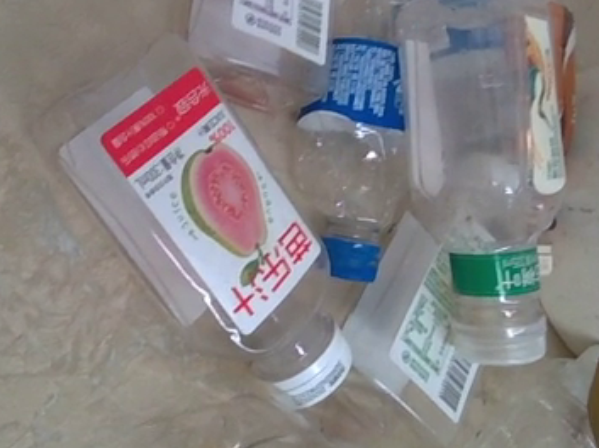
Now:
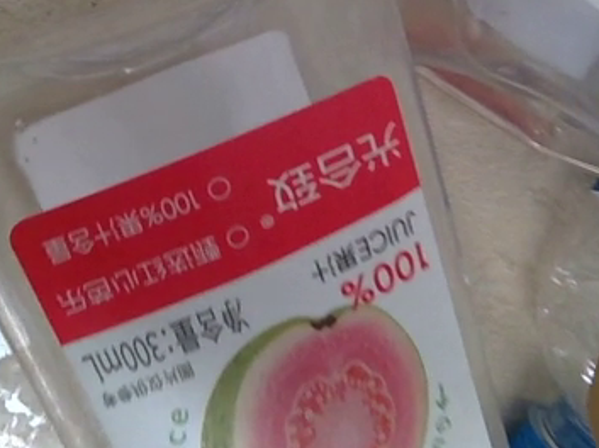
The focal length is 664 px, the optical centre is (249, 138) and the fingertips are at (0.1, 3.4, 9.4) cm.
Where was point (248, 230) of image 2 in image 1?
[173, 122]
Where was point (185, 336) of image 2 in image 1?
[166, 164]
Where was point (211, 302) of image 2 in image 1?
[169, 150]
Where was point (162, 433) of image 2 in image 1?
[169, 204]
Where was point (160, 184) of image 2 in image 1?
[142, 111]
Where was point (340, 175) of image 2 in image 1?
[194, 100]
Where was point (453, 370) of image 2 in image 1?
[258, 164]
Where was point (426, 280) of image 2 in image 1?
[236, 133]
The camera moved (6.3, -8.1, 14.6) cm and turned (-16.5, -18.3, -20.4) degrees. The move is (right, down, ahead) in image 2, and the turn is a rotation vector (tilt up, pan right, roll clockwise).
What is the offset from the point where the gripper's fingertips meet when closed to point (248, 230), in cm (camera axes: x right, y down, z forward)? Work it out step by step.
In image 1: (173, 122)
Lens distortion: small
With the camera's turn undone = (173, 122) rotated by (16.5, 18.3, 20.4) degrees = (433, -64)
Parallax in y = -64 - 230 = -294 px
Pixels from centre = -64 - 138 = -202 px
Depth = (focal length * move down - pixels from centre * move ahead) / parallax = (664 * (-8.1) - (-202) * 14.6) / (-294) = (-5378.4 - (-2949.2)) / (-294) = -2429.2 / (-294) = 8.3 cm
Right of the camera = (x - centre x) * depth / focal length = (248 - 249) * 8.3 / 664 = 0.0 cm
Down from the camera = (y - centre y) * depth / focal length = (230 - 138) * 8.3 / 664 = 1.2 cm
Offset = (right, down, depth) - fingertips = (0.0, 1.2, 8.3) - (0.1, 3.4, 9.4) = (-0.1, -2.2, -1.1) cm
If I closed now, would that point be between the fingertips? no
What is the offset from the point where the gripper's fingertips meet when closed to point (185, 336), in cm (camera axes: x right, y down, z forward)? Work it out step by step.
In image 1: (166, 164)
Lens distortion: small
With the camera's turn undone = (166, 164) rotated by (16.5, 18.3, 20.4) degrees = (409, -22)
Parallax in y = -22 - 336 = -358 px
Pixels from centre = -22 - 138 = -160 px
Depth = (focal length * move down - pixels from centre * move ahead) / parallax = (664 * (-8.1) - (-160) * 14.6) / (-358) = (-5378.4 - (-2336)) / (-358) = -3042.4 / (-358) = 8.5 cm
Right of the camera = (x - centre x) * depth / focal length = (185 - 249) * 8.5 / 664 = -0.8 cm
Down from the camera = (y - centre y) * depth / focal length = (336 - 138) * 8.5 / 664 = 2.5 cm
Offset = (right, down, depth) - fingertips = (-0.8, 2.5, 8.5) - (0.1, 3.4, 9.4) = (-0.9, -0.9, -0.9) cm
If I closed now, would that point be between the fingertips? maybe
